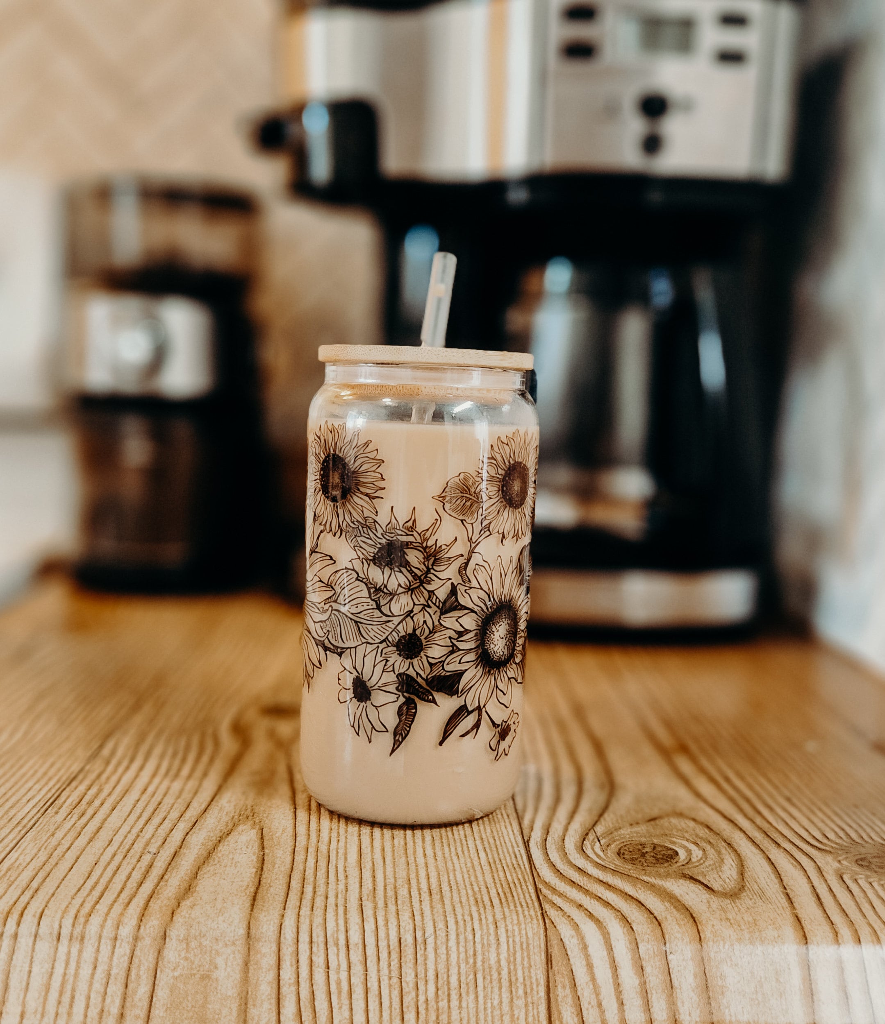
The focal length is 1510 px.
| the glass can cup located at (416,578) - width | 6.5 cm |
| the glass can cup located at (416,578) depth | 44.4 cm |
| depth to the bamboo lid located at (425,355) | 43.6 cm |
